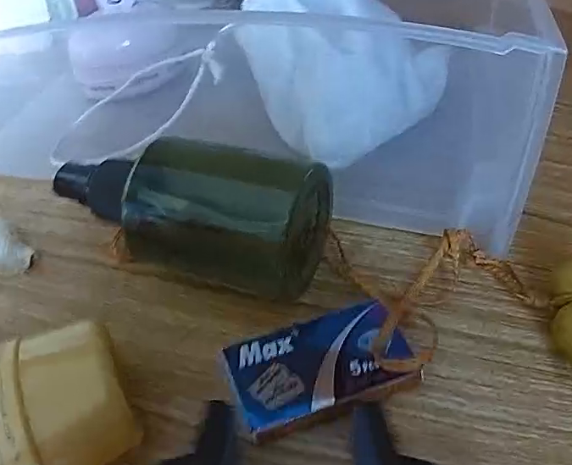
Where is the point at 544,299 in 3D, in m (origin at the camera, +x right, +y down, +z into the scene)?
(0.079, 0.019, 0.146)

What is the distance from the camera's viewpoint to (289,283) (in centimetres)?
14.0

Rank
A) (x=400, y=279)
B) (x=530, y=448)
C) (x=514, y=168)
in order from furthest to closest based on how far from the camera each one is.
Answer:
1. (x=400, y=279)
2. (x=514, y=168)
3. (x=530, y=448)

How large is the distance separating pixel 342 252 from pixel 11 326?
4.40 inches

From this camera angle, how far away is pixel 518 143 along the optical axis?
127mm

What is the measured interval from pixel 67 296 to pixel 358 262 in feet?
0.313

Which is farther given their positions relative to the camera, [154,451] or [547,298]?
[547,298]

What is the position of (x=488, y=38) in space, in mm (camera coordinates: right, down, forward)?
(48, -47, 112)

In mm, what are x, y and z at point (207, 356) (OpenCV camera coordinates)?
(-22, 34, 142)

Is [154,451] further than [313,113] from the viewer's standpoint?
No

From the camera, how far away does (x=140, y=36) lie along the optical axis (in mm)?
141

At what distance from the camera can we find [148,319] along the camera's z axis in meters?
0.152

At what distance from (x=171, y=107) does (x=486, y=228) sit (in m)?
0.105

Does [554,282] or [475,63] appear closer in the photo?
[475,63]

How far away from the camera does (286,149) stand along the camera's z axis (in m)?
0.160

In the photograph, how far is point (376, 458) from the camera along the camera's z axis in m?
0.091

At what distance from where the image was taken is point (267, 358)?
0.129m

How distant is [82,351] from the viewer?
11.6cm

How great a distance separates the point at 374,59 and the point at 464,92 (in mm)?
24

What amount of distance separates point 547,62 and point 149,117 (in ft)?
0.396

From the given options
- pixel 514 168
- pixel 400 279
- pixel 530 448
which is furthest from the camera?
pixel 400 279

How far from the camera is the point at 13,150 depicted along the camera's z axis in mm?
198

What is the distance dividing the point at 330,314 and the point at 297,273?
0.015 m
